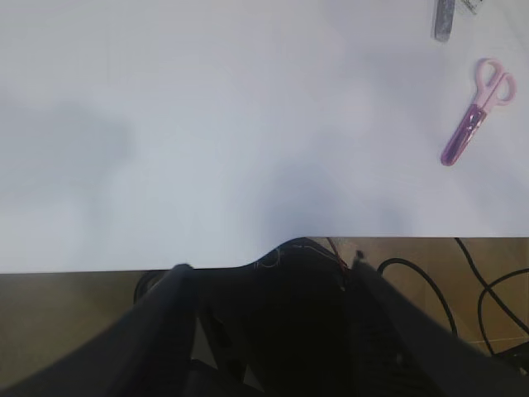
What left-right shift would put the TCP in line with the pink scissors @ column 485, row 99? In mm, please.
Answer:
218 millimetres to the right
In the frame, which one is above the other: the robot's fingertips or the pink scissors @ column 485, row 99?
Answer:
the pink scissors @ column 485, row 99
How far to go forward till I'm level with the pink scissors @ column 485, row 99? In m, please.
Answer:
0.319 metres
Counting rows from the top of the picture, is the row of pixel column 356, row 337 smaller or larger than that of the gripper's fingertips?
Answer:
larger
